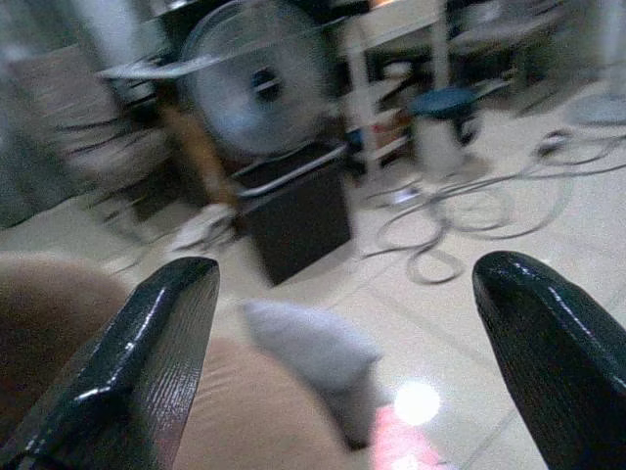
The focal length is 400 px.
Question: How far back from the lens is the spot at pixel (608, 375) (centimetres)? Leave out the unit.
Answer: 6.0

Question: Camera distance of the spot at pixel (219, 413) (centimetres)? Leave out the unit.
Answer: 54.2

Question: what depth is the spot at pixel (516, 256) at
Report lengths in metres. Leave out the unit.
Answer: 0.100

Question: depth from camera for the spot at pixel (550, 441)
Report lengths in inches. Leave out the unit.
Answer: 3.1

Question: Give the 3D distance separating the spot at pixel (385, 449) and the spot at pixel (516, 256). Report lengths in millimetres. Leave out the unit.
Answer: 446

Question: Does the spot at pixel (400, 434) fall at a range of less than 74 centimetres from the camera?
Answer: yes

